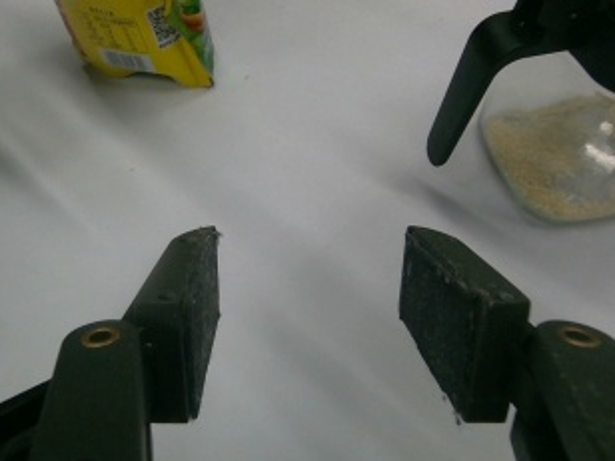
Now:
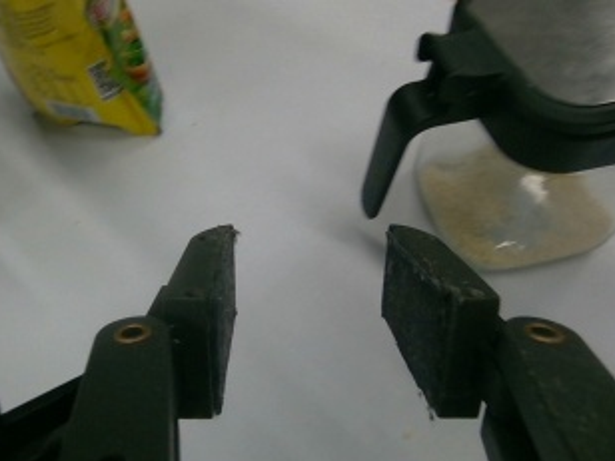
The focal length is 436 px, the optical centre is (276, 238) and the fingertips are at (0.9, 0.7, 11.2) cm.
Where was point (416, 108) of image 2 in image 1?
[504, 39]
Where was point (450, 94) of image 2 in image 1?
[548, 17]
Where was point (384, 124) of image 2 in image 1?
[463, 60]
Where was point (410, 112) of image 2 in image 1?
[497, 43]
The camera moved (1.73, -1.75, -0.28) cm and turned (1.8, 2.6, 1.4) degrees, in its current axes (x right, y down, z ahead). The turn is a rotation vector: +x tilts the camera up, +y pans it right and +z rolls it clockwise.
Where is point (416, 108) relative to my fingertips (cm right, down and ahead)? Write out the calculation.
Same point in image 1: (504, 39)
Lens distortion: small
Corrected for the turn = (504, 39) rotated by (-1.8, -2.6, -1.4) degrees = (472, 54)
Disparity in x = 472 − 416 = 56 px
Pixels from centre = 472 − 276 = 196 px
Depth = (focal length × move right − pixels from centre × move ahead) / disparity = (436 × 1.73 − 196 × (-0.28)) / 56 = (754.28 − (-54.88)) / 56 = 809.16 / 56 = 14.4 cm
Right of the camera = (x − centre x) × depth / focal length = (416 − 276) × 14.4 / 436 = 4.6 cm
Down from the camera = (y − centre y) × depth / focal length = (108 − 238) × 14.4 / 436 = -4.3 cm
From the fingertips = (right, down, depth) − fingertips = (4.6, -4.3, 14.4) − (0.9, 0.7, 11.2) = (3.7, -5.0, 3.2) cm
If I closed now, would that point be between the fingertips? no
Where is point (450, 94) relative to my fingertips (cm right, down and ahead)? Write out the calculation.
Same point in image 1: (548, 17)
Lens distortion: small
Corrected for the turn = (548, 17) rotated by (-1.8, -2.6, -1.4) degrees = (512, 33)
Disparity in x = 512 − 450 = 62 px
Pixels from centre = 512 − 276 = 236 px
Depth = (focal length × move right − pixels from centre × move ahead) / disparity = (436 × 1.73 − 236 × (-0.28)) / 62 = (754.28 − (-66.08)) / 62 = 820.36 / 62 = 13.2 cm
Right of the camera = (x − centre x) × depth / focal length = (450 − 276) × 13.2 / 436 = 5.3 cm
Down from the camera = (y − centre y) × depth / focal length = (94 − 238) × 13.2 / 436 = -4.4 cm
From the fingertips = (right, down, depth) − fingertips = (5.3, -4.4, 13.2) − (0.9, 0.7, 11.2) = (4.4, -5.1, 2.0) cm
If I closed now, would that point be between the fingertips? no
